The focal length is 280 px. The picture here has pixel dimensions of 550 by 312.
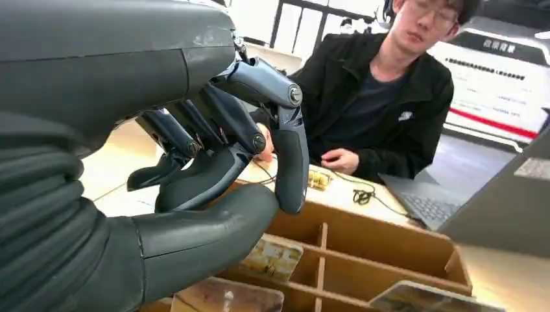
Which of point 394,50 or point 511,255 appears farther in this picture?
point 394,50

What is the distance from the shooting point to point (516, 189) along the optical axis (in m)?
0.365

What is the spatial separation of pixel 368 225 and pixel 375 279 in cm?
3.6

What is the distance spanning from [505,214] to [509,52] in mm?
5742

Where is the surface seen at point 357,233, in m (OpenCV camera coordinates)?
(0.056, 0.055, 0.200)

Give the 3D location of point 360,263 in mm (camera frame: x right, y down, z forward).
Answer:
(51, 67, 175)

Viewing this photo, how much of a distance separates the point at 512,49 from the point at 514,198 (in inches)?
227.29

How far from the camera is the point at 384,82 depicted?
805mm

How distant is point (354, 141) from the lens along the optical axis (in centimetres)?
86.1

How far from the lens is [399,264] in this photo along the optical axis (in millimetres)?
205

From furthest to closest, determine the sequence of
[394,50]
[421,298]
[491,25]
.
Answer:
[491,25]
[394,50]
[421,298]

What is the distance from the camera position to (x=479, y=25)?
180.42 inches

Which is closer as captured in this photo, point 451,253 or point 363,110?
point 451,253

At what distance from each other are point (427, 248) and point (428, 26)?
0.650m

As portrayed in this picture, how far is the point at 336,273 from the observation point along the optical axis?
180mm

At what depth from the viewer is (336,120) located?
849mm

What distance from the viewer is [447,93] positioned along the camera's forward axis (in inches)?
31.16

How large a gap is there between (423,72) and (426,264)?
72.6cm

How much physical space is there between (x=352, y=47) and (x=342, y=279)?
75.9cm

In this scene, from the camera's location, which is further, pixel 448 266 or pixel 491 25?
pixel 491 25

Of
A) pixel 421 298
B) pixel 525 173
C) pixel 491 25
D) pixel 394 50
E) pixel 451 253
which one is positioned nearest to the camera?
pixel 421 298

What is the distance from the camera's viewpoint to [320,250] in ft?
0.573

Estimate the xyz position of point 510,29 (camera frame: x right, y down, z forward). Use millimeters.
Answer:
(3792, -2095, 4514)
